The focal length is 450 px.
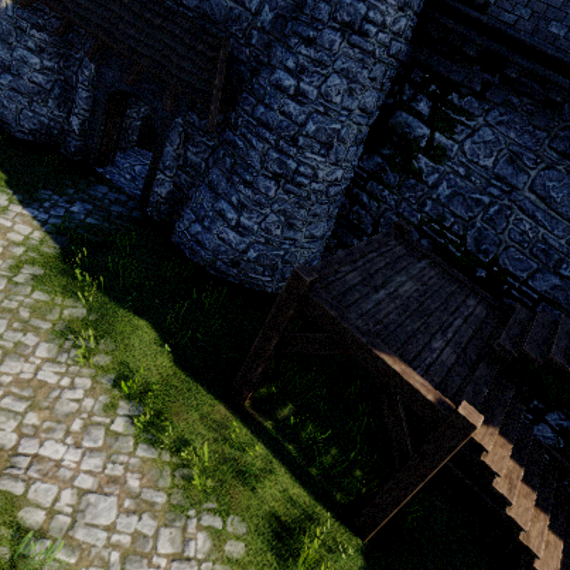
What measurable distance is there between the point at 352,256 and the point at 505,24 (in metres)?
5.58

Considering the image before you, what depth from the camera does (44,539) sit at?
6.35 m

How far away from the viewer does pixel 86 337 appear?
8687mm

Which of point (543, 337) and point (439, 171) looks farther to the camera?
point (439, 171)

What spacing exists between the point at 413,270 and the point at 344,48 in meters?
4.61

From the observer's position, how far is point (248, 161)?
1001cm

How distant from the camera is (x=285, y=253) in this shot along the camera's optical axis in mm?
10974

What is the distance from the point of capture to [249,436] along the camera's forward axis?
8383mm

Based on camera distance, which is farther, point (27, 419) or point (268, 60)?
point (268, 60)

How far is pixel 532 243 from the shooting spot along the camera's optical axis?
9.66 meters

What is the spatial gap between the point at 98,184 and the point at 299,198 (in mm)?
6398

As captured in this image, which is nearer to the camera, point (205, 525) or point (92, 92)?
point (205, 525)

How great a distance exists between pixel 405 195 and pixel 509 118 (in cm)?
299

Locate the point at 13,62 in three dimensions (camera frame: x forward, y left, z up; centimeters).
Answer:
(1232, 748, 618)

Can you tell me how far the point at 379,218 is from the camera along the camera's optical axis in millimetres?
11715

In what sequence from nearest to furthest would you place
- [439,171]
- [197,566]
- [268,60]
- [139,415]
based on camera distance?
[197,566]
[139,415]
[268,60]
[439,171]

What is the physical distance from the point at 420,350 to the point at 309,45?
631 cm

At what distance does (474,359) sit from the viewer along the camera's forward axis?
7371mm

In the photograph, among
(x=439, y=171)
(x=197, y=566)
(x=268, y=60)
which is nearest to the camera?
(x=197, y=566)

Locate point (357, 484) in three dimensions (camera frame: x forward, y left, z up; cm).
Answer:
(842, -131, -346)

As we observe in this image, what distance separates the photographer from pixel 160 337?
9302mm

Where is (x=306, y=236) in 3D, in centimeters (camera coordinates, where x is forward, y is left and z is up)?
(1091, -54, 121)

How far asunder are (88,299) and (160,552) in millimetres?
4937
